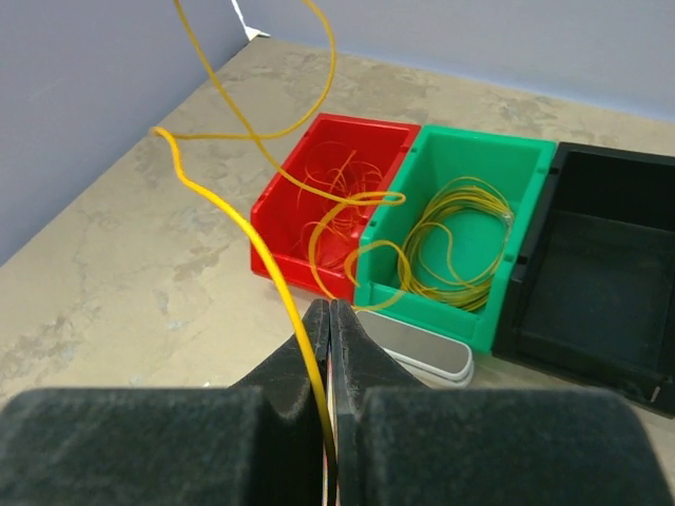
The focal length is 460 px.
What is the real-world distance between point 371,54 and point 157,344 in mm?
494

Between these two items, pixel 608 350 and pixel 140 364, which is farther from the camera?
pixel 140 364

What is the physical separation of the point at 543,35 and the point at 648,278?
0.915 feet

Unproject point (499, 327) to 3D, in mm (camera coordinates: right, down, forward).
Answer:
(120, 55, 338)

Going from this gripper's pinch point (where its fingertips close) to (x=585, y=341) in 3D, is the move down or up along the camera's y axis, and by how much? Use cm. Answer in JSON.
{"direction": "down", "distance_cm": 5.2}

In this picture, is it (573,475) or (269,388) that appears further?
(269,388)

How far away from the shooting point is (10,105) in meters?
0.612

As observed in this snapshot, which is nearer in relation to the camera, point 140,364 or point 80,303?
point 140,364

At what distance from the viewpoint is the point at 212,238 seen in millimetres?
548

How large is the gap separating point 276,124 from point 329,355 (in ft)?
1.912

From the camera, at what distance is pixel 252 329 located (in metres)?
0.458

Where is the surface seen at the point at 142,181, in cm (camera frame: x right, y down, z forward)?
(-27.9, -10.2, 65.3)

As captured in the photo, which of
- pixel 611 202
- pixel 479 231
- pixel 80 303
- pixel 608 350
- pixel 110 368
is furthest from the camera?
pixel 80 303

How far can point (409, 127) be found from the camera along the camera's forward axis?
0.445 m

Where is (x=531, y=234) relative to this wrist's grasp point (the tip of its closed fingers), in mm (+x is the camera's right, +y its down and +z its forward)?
(146, -31, 191)

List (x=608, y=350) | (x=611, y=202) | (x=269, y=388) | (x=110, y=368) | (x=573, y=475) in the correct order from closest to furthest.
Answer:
1. (x=573, y=475)
2. (x=269, y=388)
3. (x=608, y=350)
4. (x=611, y=202)
5. (x=110, y=368)

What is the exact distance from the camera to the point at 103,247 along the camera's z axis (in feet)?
1.953

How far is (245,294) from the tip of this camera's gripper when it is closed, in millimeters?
351

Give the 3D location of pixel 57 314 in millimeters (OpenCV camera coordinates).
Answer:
(-339, 75, 547)

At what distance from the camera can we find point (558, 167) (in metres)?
0.368

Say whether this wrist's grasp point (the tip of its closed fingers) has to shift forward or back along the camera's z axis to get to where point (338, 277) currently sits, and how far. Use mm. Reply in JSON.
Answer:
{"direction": "forward", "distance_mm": 259}

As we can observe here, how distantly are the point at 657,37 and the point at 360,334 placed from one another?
47.7cm

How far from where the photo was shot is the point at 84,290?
558mm

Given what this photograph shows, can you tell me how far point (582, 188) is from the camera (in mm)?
398

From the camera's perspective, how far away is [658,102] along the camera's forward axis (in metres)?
0.465

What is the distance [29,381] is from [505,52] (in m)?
0.659

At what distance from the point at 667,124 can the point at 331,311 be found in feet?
1.611
